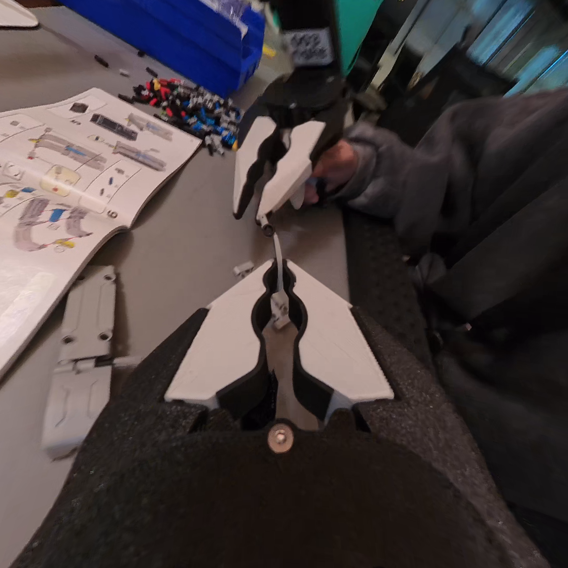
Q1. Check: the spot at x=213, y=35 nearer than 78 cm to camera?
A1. Yep

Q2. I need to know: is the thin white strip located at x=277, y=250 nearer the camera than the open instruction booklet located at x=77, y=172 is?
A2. Yep

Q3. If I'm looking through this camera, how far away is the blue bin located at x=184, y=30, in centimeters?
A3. Around 35.9 cm.

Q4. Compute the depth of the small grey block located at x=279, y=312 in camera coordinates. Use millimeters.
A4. Depth: 230 mm.

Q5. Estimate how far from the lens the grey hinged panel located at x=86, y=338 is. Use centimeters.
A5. Roughly 14.0 cm.

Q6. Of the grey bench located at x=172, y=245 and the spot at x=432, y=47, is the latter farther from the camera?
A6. Yep

